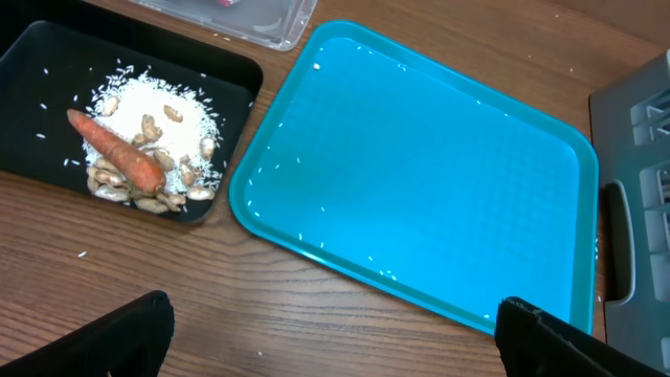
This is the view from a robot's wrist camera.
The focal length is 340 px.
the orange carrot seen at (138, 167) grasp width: 0.9 inches.
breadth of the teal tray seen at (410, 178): 16.2 inches.
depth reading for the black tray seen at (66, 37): 14.2 inches.
